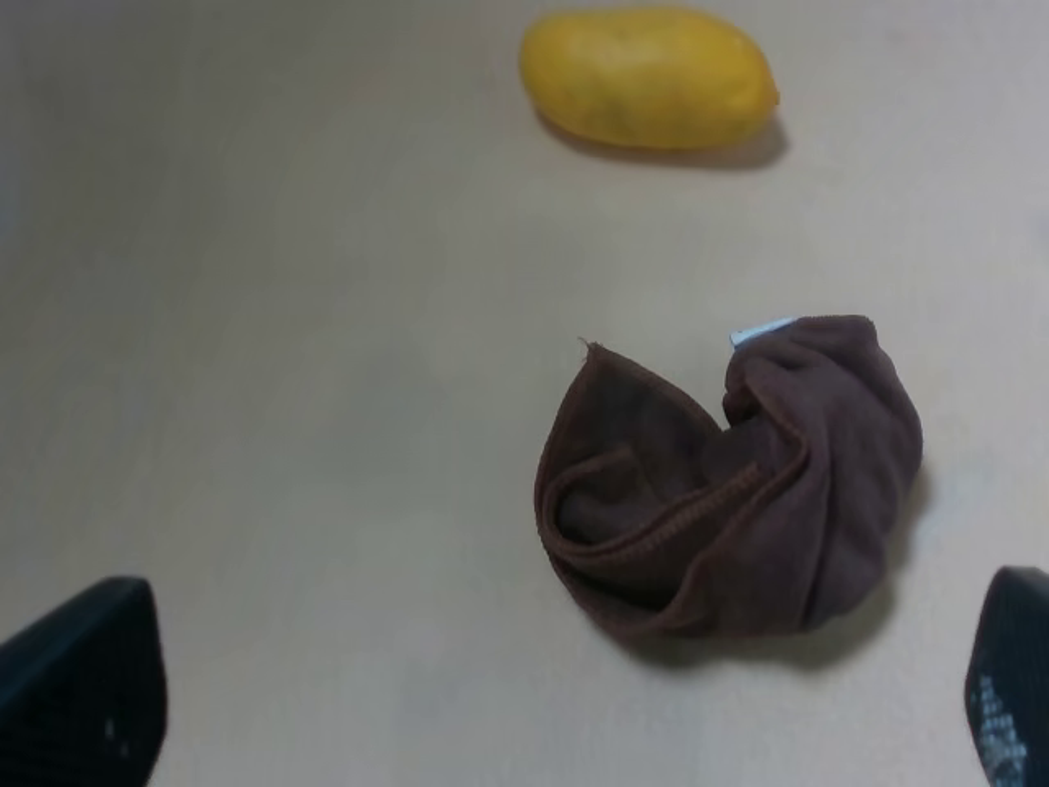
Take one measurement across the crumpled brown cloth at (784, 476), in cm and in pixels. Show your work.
Physical size: about 13.9 cm
Edge pixels: (535, 507), (919, 460)
Size in pixels = sqrt((919 - 535)^2 + (507 - 460)^2) = 387 px
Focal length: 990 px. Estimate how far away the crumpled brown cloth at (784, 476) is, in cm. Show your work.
Distance from the camera = focal length * physical size / size in pixels = 990 * 13.9 / 387 = 35.6 cm
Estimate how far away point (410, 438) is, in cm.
40.0
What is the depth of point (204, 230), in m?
0.46
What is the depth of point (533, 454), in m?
0.40
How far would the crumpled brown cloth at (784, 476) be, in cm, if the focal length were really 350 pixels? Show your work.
Distance from the camera = focal length * physical size / size in pixels = 350 * 13.9 / 387 = 12.6 cm
